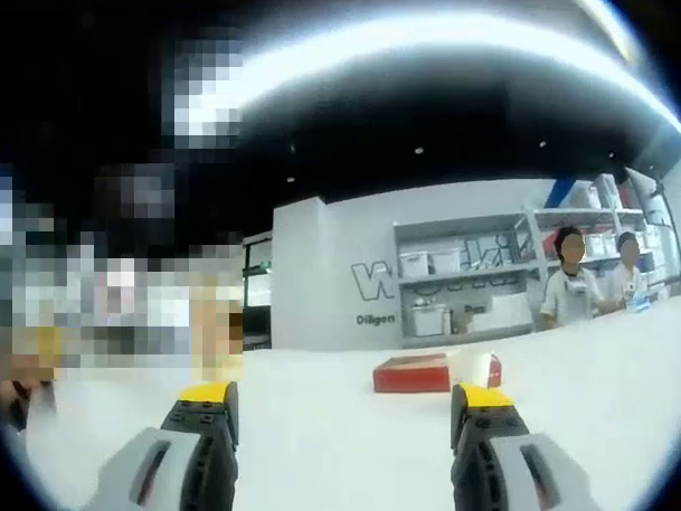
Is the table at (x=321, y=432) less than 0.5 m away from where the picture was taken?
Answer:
yes
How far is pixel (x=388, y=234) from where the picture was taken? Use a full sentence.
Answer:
Looking through the camera, pixel (x=388, y=234) is about 2.99 m away.
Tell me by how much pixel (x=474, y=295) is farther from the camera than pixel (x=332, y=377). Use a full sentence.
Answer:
The depth gap between pixel (x=332, y=377) and the farther pixel (x=474, y=295) is 2.02 m.
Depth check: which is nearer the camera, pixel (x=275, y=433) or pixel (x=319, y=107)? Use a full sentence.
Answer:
Of pixel (x=275, y=433) and pixel (x=319, y=107), the shallower in depth is pixel (x=275, y=433).
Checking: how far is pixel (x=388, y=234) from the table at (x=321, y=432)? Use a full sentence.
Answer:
The 3D distance between pixel (x=388, y=234) and the table at (x=321, y=432) comes to 2.88 m.
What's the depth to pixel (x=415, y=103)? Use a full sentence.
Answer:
The z-distance from the camera to pixel (x=415, y=103) is 2.00 m.
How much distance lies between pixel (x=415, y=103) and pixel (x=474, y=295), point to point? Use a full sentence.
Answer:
Pixel (x=474, y=295) lies at a distance from pixel (x=415, y=103) of about 2.33 m.
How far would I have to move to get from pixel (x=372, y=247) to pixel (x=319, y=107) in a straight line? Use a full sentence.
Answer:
distance from pixel (x=372, y=247) to pixel (x=319, y=107) is roughly 1.82 m
